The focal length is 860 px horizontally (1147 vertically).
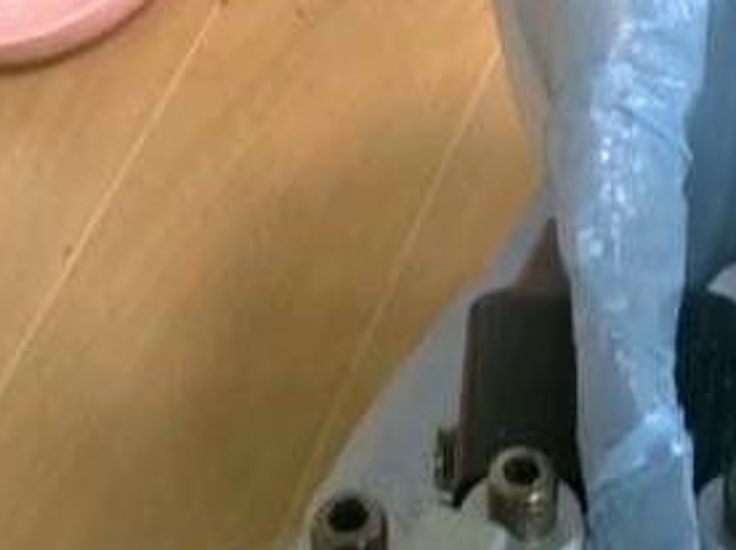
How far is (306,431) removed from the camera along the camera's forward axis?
1.305 feet

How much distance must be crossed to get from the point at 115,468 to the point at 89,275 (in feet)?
0.237

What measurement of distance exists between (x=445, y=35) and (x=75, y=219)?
193 millimetres

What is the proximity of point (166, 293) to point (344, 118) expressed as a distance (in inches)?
4.19

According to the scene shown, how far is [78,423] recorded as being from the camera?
40.9cm

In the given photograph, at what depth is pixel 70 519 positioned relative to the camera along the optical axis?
0.397 meters

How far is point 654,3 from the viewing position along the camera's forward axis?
0.101 m

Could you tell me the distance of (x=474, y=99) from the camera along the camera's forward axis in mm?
439

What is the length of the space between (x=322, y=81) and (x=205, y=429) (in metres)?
0.143

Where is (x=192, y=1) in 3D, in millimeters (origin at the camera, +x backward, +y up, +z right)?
(-470, 107, -88)

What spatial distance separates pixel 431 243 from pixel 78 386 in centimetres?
16.7

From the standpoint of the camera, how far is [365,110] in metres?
0.443

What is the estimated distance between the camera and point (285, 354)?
16.12 inches

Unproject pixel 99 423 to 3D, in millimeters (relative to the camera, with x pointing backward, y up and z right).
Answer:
(-408, -50, -116)

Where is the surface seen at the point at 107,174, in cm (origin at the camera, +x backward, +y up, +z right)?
(-44.4, 3.7, -12.3)

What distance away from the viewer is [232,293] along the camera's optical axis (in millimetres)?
420

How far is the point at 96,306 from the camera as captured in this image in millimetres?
425

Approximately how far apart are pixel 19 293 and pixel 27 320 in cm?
1.1
